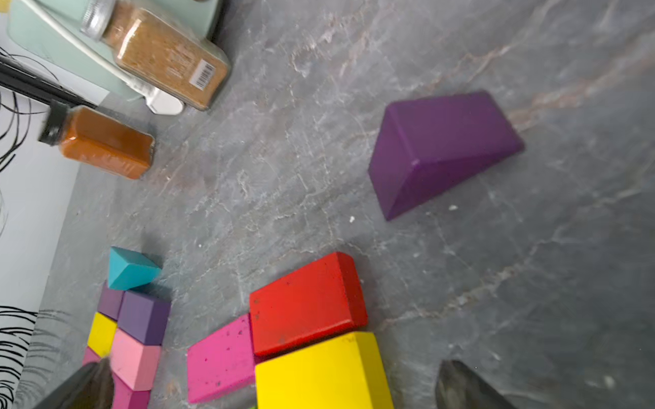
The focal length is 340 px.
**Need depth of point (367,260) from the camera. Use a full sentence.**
The depth of point (367,260) is 16.2 centimetres.

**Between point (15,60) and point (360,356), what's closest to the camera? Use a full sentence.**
Comparing point (15,60) and point (360,356), the smaller distance from the camera belongs to point (360,356).

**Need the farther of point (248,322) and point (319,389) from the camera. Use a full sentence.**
Of point (248,322) and point (319,389), the one farther from the camera is point (248,322).

